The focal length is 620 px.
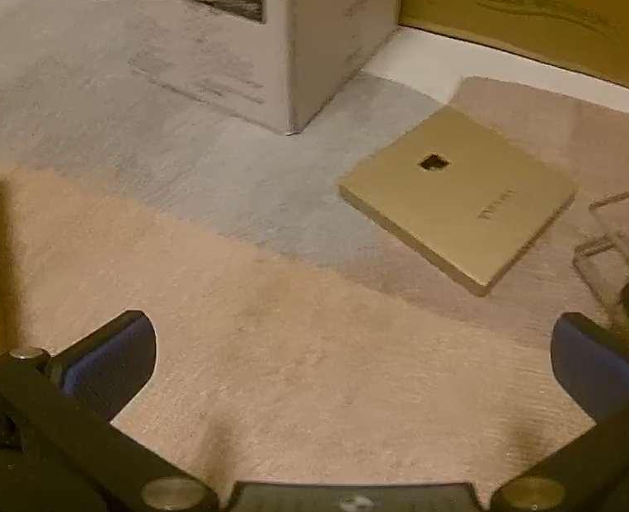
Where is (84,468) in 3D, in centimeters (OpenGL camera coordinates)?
(-2.8, -2.7, -6.9)

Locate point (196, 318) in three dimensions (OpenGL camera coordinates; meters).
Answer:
(-0.049, -0.026, -0.253)

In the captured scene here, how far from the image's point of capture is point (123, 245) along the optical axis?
276 millimetres

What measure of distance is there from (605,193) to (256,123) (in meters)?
0.191

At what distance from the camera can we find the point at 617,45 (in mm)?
338

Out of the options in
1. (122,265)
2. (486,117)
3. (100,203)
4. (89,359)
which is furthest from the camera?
(486,117)

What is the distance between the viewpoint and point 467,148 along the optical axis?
12.00 inches

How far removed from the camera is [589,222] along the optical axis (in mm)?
287

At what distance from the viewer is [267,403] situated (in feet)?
0.754

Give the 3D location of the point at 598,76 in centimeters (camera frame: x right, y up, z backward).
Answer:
(18.6, 11.4, -36.1)

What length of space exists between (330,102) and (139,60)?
0.388 feet

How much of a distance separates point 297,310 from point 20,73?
25.4 centimetres

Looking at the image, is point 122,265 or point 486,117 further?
point 486,117

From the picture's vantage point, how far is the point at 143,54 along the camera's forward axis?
13.32 inches

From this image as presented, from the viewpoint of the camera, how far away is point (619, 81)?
0.356 meters

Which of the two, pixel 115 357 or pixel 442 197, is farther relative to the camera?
pixel 442 197

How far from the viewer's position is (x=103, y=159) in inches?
12.25

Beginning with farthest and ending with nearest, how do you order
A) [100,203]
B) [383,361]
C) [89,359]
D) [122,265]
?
[100,203]
[122,265]
[383,361]
[89,359]

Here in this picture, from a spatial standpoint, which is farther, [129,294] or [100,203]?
[100,203]

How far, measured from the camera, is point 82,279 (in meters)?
0.263

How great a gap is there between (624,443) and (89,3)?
454 mm

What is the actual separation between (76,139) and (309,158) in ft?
0.430
